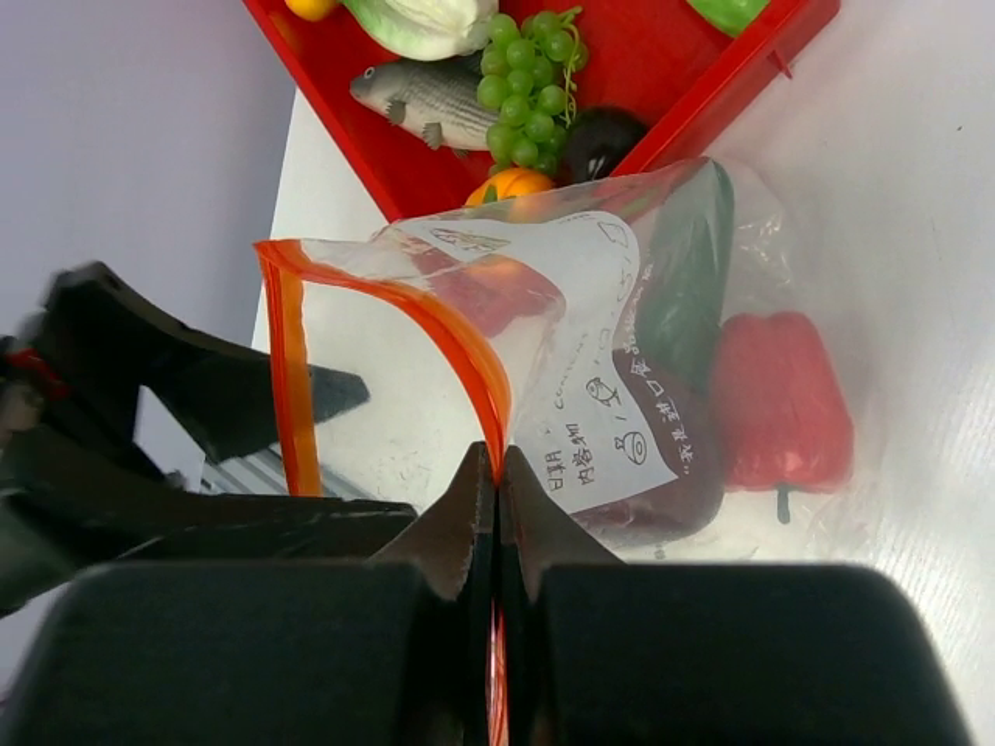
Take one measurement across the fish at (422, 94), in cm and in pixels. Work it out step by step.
True size ~ 5.9 cm
Endpoints: (421, 63), (425, 142)
Size in the image = sqrt((425 - 421)**2 + (142 - 63)**2) = 79 px
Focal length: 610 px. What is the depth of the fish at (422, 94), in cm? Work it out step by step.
Depth = focal length * true size / size in the image = 610 * 5.9 / 79 = 45.6 cm
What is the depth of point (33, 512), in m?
0.138
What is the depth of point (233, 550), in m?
0.168
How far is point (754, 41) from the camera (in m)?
0.289
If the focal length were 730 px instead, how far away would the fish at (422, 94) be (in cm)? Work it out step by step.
Depth = focal length * true size / size in the image = 730 * 5.9 / 79 = 54.5 cm
